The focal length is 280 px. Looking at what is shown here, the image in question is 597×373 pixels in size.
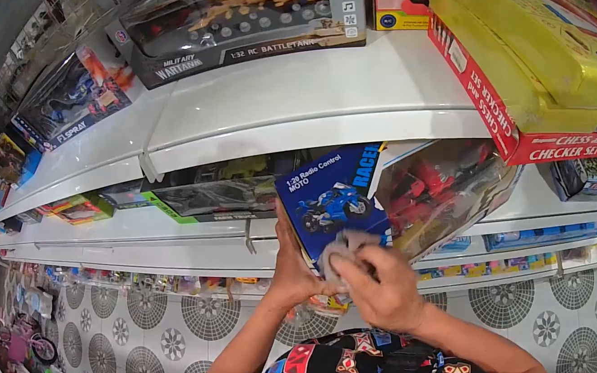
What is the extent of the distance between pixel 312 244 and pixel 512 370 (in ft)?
1.012

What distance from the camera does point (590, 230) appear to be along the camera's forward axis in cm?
54.6

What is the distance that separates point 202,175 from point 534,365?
683 mm

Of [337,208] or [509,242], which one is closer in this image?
[337,208]

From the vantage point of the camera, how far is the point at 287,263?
369 millimetres

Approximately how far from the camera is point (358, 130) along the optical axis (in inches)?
9.89

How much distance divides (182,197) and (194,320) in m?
1.028

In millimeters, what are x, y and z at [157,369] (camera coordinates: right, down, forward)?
(-905, 1036, 1231)

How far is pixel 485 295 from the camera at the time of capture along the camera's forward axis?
1.022 m

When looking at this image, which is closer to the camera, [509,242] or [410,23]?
[410,23]

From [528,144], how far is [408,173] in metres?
0.211

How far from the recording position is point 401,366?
0.736ft

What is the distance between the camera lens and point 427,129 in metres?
0.237

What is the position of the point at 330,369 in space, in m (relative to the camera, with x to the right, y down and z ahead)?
(0.025, 0.170, 0.218)

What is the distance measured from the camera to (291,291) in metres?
0.355

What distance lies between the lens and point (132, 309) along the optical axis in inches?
57.07

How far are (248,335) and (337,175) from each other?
0.252m

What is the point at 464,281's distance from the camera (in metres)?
0.993

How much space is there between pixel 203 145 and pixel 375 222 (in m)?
0.209

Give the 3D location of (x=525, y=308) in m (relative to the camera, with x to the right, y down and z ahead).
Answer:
(1.107, 0.582, 0.922)
